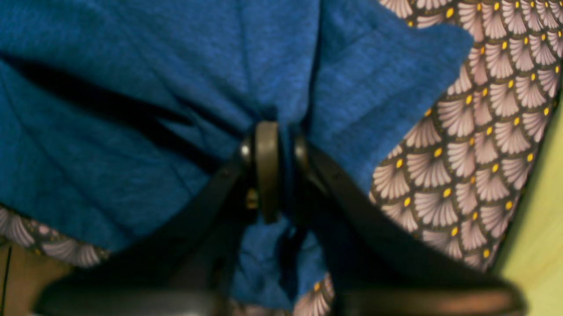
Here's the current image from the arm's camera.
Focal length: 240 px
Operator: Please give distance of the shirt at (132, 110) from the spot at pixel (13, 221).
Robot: 86 mm.
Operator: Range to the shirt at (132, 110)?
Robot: 110 mm.
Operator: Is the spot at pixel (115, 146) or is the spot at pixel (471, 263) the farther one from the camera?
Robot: The spot at pixel (471, 263).
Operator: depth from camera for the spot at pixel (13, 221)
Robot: 119 mm.
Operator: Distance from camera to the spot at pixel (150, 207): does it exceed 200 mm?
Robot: No.
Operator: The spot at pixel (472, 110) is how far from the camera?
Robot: 167 mm.
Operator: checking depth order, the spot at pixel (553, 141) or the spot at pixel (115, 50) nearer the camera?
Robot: The spot at pixel (115, 50).
